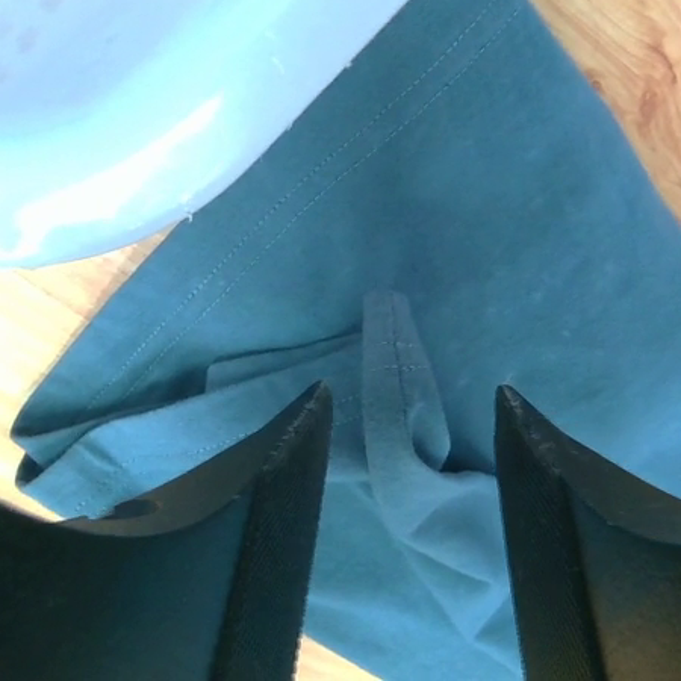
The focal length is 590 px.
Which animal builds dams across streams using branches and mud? The beaver
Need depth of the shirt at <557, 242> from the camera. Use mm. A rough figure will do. 181 mm
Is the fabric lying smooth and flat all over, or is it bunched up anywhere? It is bunched and creased in places, with a fold sticking up between the gripper's fingers.
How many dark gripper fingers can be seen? Two dark gripper fingers can be seen.
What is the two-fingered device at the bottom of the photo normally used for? Gripping and picking up objects
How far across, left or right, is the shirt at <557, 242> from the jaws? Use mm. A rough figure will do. 44 mm right
